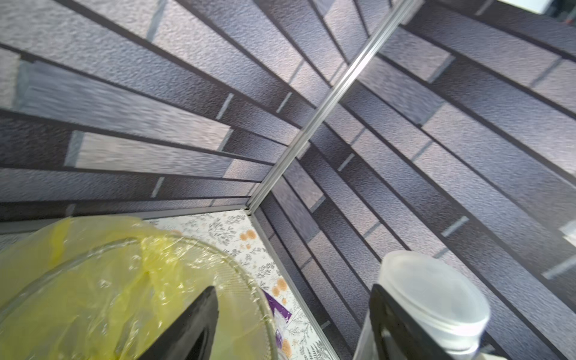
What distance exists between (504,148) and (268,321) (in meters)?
0.624

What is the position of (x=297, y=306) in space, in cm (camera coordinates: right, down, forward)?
(2.2, 38.6, 65.5)

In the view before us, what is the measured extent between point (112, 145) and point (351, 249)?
0.676 m

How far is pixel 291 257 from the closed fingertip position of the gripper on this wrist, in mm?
738

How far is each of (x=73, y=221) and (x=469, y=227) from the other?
28.50 inches

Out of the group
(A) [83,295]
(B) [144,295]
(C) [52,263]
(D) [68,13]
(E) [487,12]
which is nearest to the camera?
(C) [52,263]

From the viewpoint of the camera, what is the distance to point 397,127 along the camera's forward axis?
1.991ft

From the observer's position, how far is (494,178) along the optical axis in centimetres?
48.5

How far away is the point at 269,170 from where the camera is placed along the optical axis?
836 mm

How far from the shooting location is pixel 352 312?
0.656 meters

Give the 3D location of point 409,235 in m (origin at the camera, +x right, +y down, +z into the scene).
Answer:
(0.336, 0.152, 0.576)

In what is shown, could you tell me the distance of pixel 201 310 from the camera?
78 millimetres

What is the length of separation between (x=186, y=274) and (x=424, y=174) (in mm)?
602

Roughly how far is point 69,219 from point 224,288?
17.7 cm

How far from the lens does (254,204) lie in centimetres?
88.5

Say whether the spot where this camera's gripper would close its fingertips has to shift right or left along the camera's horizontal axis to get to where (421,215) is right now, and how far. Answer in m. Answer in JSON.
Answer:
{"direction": "right", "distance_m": 0.362}

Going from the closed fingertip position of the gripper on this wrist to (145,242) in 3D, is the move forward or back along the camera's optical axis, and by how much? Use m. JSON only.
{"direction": "forward", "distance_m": 0.123}

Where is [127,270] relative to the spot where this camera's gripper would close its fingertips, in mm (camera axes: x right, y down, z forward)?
(-172, 40, 118)

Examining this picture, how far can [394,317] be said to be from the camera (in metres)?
0.073

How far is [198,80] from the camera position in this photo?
42.5 cm

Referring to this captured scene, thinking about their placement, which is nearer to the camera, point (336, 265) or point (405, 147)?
point (405, 147)

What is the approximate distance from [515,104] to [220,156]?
75.7cm

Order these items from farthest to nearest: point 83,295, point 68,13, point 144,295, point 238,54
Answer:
1. point 238,54
2. point 68,13
3. point 144,295
4. point 83,295

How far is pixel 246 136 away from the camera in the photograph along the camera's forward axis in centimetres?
62.0

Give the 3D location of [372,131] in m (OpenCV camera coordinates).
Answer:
(0.260, -0.141, 0.647)

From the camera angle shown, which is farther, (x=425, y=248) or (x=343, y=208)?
(x=343, y=208)

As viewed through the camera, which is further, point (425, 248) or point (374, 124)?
point (374, 124)
